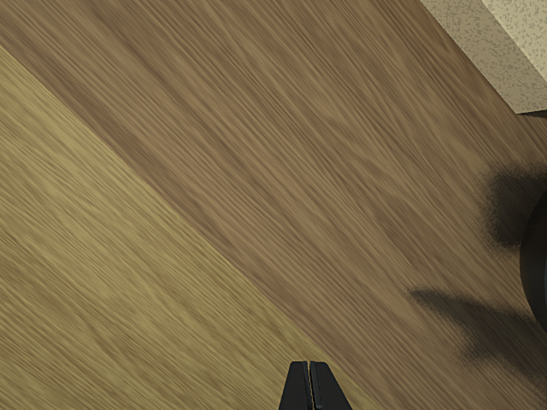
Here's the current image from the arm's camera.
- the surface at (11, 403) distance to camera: 101 cm
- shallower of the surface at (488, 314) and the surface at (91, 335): The surface at (488, 314)
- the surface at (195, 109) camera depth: 19 cm
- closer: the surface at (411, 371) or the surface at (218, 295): The surface at (411, 371)
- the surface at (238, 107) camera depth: 19 cm
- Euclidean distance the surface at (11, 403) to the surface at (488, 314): 126 cm
